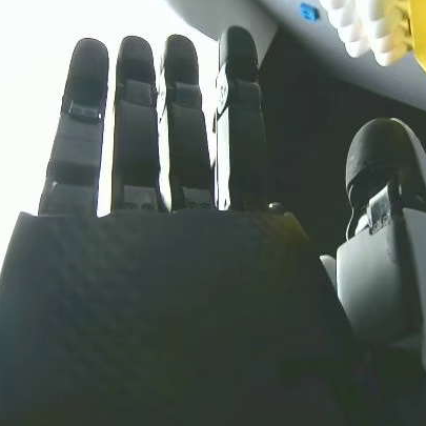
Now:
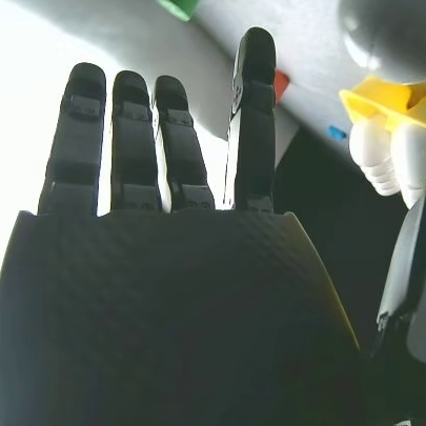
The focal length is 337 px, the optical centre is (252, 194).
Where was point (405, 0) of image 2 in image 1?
out of view
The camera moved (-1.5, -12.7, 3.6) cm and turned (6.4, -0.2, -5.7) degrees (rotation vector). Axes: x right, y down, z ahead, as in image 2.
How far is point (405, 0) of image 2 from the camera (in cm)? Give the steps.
In image 1: out of view, so can't triangulate
Estimated depth ≈ 11.5 cm
